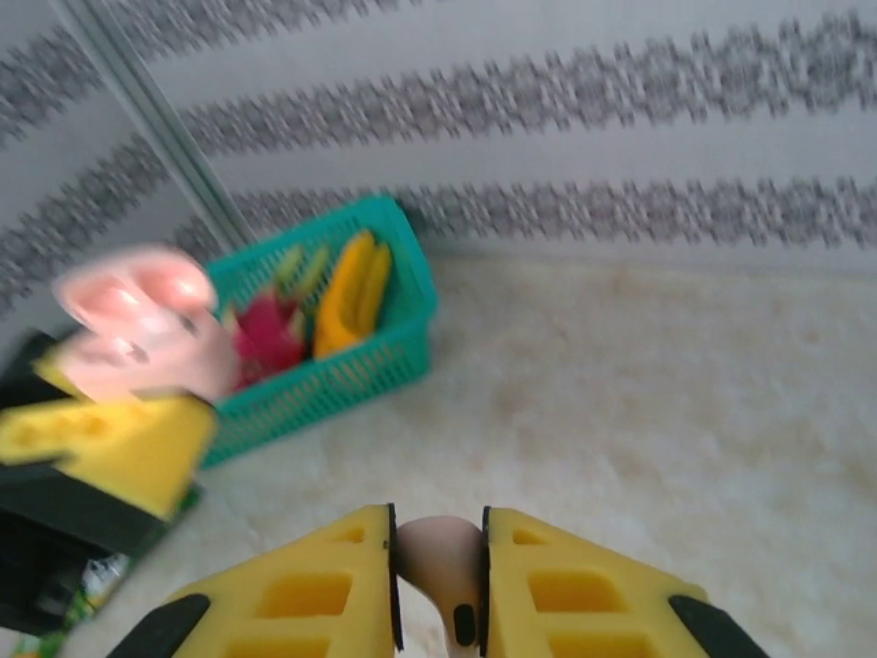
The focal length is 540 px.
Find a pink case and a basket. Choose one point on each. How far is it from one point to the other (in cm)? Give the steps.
Pink case: pixel (144, 300), depth ≈ 16.8 cm
Basket: pixel (318, 390), depth ≈ 52.9 cm
Offset in the image plane ≈ 7.0 cm
Depth offset = 52.9 − 16.8 = 36.1 cm
Total distance = √(offset in the image plane² + depth offset²) = √(7.0² + 36.1²) = 36.8 cm
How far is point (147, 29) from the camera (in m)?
0.64
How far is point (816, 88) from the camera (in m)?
0.41
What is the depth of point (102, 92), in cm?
67.3
